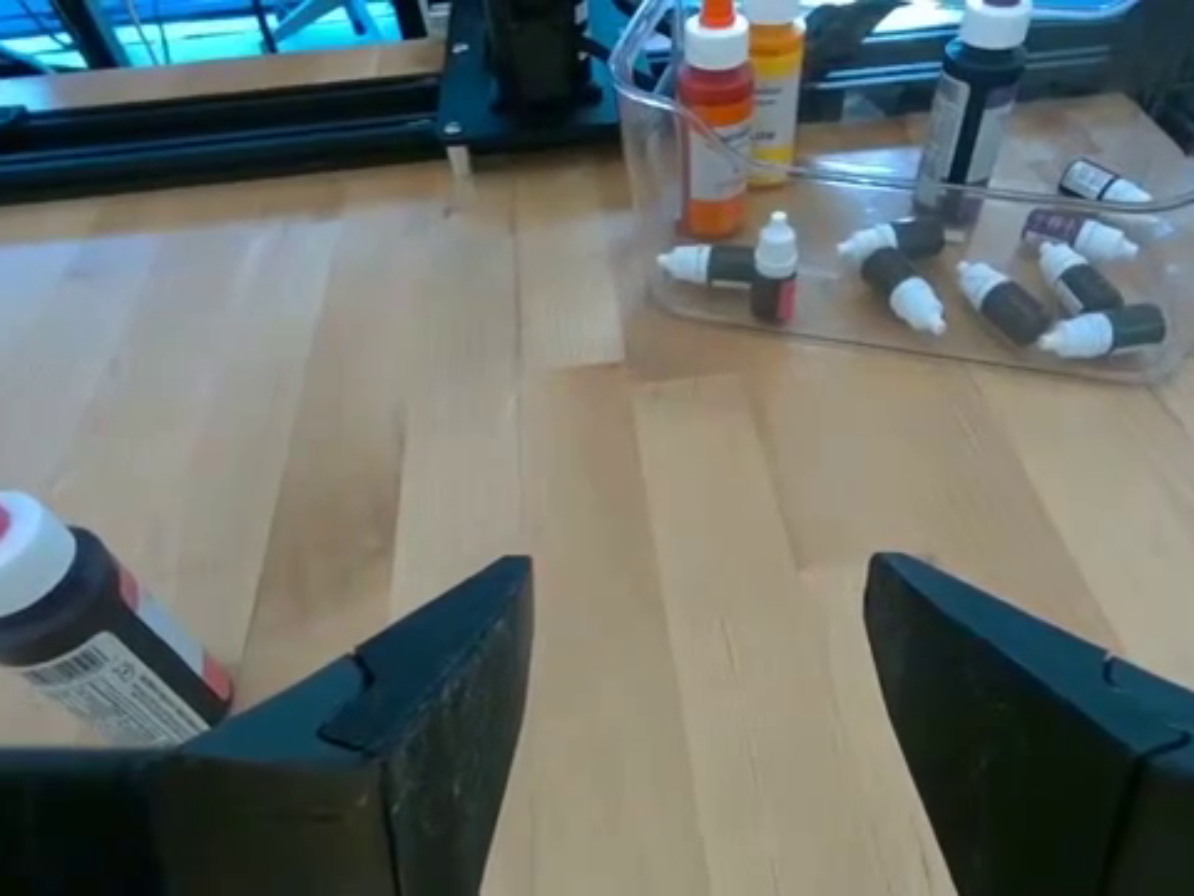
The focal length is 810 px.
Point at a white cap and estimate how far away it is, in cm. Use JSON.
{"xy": [779, 240], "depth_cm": 32.6}
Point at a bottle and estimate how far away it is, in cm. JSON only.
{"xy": [55, 611], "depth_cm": 18.1}
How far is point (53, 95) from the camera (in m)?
0.53
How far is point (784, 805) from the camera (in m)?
0.23
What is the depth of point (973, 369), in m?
0.34
